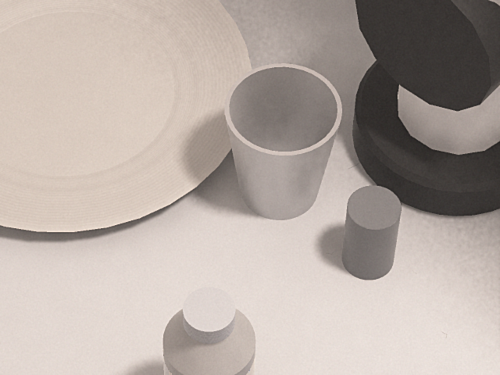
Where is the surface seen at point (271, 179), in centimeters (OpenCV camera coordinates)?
(1.4, -0.5, 112.2)

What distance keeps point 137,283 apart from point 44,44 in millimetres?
212

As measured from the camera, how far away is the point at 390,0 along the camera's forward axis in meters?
1.061

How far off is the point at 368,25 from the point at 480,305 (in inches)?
7.75

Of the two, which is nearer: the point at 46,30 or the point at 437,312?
the point at 437,312

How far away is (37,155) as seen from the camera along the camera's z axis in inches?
47.02

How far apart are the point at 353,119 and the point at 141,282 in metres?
0.191

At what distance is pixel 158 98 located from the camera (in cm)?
122.5

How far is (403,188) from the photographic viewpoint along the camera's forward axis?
1.164 m

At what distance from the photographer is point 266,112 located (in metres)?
1.163

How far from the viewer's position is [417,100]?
1.139 metres

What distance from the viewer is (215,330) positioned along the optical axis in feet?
3.241

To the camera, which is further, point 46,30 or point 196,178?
point 46,30

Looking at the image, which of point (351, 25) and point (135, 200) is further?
point (351, 25)

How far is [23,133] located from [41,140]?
1.4cm

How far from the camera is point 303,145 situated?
1.181 m

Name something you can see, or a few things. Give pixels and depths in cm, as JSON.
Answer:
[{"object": "cylinder", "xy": [370, 232], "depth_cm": 109.9}]

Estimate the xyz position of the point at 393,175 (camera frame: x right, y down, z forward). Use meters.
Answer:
(0.095, -0.008, 1.161)
